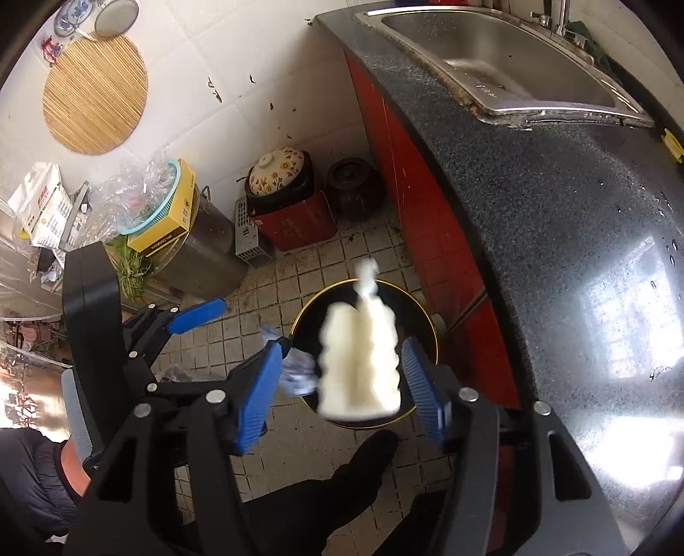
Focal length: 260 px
Q: Tell me by how much pixel [221, 345] is farther from the camera than pixel [319, 69].
A: 399 mm
Q: What's the z-distance of pixel [154, 164] from the camera?
A: 609 mm
Q: Pixel [189, 335] closer than 500 mm to the lens?
A: No
Q: Checking: how far is pixel [221, 345] from pixel [164, 431]?
A: 1098 mm
Q: Find the distance between pixel [302, 231] and the camera.
A: 982 mm
Q: farther from camera: pixel [282, 403] or pixel [164, 431]?
A: Pixel [282, 403]
Q: Any idea how far pixel [302, 231] is from pixel [154, 164]?
A: 609 mm
